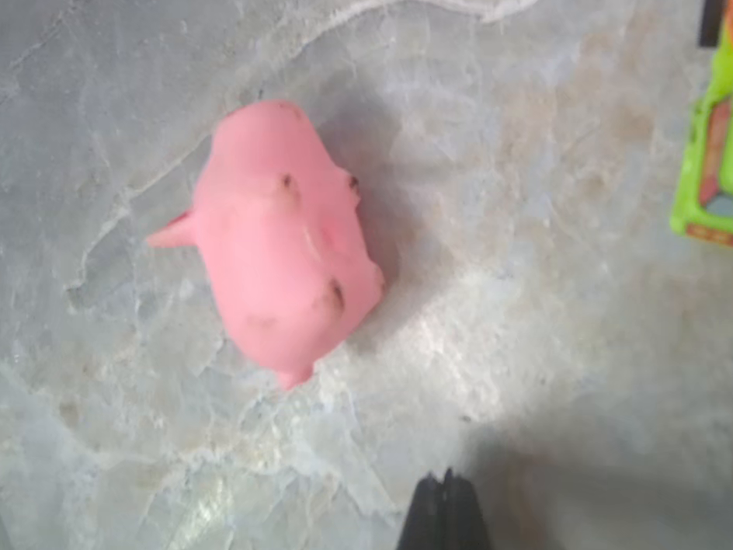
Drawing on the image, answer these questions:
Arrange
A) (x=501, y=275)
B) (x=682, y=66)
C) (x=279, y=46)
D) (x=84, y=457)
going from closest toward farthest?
(x=682, y=66) < (x=501, y=275) < (x=279, y=46) < (x=84, y=457)

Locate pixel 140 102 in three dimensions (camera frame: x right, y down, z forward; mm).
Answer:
(-61, -46, 151)

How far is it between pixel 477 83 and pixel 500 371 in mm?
52

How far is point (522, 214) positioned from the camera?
0.310ft

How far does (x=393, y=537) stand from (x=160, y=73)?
0.402 feet

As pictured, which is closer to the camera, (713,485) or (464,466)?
(713,485)

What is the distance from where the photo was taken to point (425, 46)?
0.102 m

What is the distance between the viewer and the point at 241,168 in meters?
0.096

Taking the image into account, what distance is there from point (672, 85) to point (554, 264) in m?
0.035

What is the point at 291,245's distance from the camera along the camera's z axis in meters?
0.093

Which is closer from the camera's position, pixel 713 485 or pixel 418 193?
pixel 713 485

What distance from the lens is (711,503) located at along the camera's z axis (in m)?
0.081

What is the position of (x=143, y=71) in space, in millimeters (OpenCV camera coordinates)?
(-60, -53, 150)

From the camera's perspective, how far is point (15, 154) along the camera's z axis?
0.185 metres

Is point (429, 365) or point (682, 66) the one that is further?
point (429, 365)

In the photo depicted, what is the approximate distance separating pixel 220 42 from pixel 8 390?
0.427 ft

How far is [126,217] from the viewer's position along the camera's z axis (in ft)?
0.512

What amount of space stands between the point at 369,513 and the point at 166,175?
0.094 m

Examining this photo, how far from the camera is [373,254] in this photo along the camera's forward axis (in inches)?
4.45

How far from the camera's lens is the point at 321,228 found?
0.096 m

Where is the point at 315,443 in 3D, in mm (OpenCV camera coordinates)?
(-10, 34, 125)

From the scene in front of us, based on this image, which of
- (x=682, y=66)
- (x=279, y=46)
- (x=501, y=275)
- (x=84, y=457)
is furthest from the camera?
(x=84, y=457)

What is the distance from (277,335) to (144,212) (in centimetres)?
7.6
